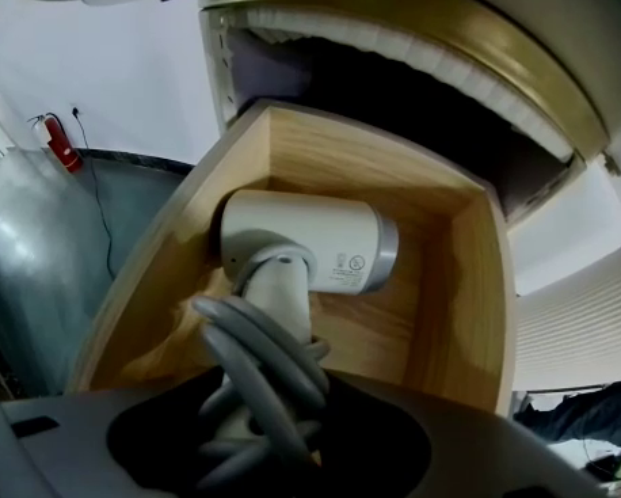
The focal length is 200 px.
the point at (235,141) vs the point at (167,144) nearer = point at (235,141)
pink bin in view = No.
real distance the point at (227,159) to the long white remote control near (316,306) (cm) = Not found.
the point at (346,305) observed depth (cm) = 18.4
